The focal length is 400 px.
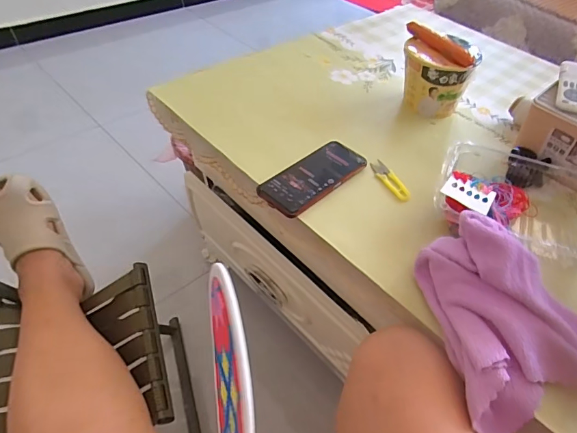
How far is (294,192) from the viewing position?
0.57m

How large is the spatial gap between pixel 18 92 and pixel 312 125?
1695 millimetres

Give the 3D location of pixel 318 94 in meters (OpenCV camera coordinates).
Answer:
(0.059, -0.224, 0.746)

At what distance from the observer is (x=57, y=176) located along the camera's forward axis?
147.5cm

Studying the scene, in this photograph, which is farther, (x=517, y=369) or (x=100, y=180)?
(x=100, y=180)

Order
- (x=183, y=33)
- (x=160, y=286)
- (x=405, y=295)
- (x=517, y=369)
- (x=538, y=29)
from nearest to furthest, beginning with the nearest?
1. (x=517, y=369)
2. (x=405, y=295)
3. (x=160, y=286)
4. (x=538, y=29)
5. (x=183, y=33)

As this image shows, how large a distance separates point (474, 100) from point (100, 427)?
78.6cm

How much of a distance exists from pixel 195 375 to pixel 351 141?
2.479ft

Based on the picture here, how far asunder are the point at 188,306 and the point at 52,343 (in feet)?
1.44

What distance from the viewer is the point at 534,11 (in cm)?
119.6

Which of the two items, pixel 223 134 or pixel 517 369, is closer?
pixel 517 369

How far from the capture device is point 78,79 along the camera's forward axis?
6.287 feet

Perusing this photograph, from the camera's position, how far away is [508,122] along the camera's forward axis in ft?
2.29

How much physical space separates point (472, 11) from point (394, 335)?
4.455ft

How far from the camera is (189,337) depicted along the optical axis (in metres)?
1.08

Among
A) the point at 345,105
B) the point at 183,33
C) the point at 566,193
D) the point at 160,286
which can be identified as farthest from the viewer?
the point at 183,33

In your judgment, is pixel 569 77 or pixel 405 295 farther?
pixel 569 77

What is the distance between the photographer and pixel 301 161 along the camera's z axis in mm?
623

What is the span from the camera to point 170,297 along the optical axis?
1075 mm

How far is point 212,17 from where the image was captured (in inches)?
90.76

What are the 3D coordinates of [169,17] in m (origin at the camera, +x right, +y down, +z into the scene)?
(-0.596, -1.035, 2.238)

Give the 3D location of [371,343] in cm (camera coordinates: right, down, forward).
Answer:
(9.4, 14.1, 44.0)

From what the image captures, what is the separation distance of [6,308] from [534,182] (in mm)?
898
